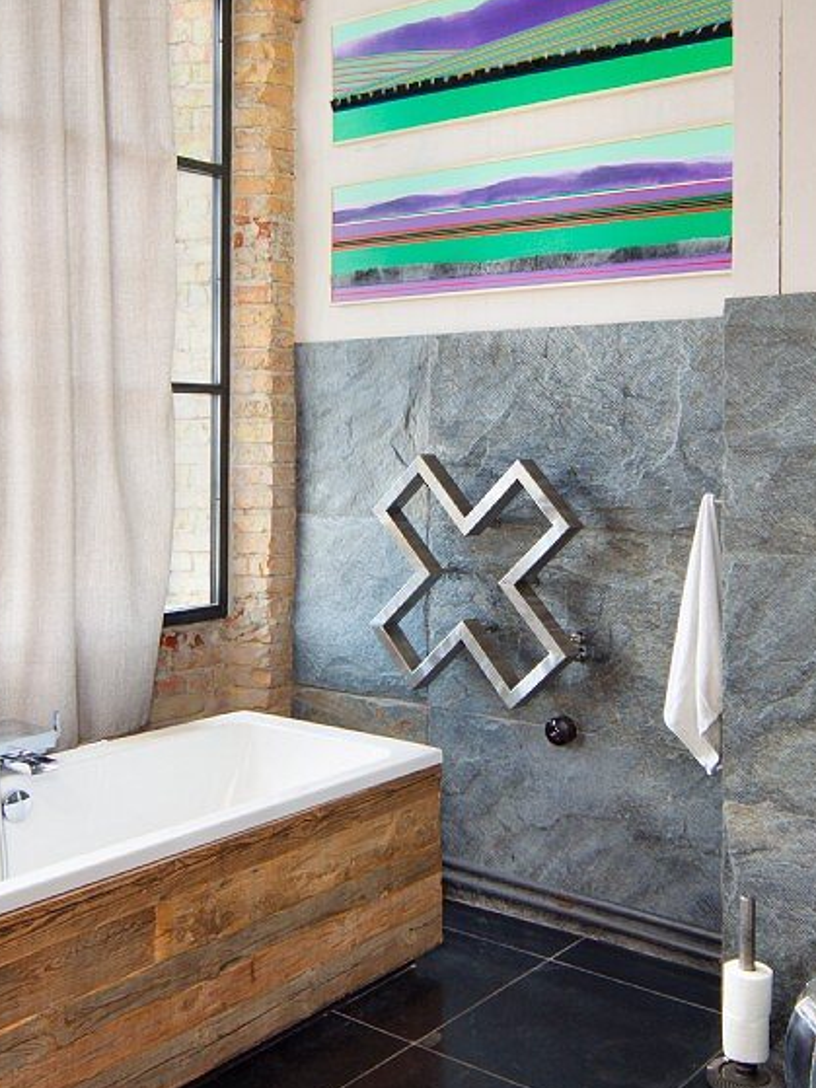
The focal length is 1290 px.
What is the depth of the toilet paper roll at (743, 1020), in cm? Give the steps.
Edge pixels: (745, 964), (743, 1067)
Real size: about 21.2 cm
Apparent size = sqrt((745 - 743)^2 + (1067 - 964)^2) = 103 px
Depth = focal length * real size / apparent size = 1290 * 21.2 / 103 = 265.5 cm
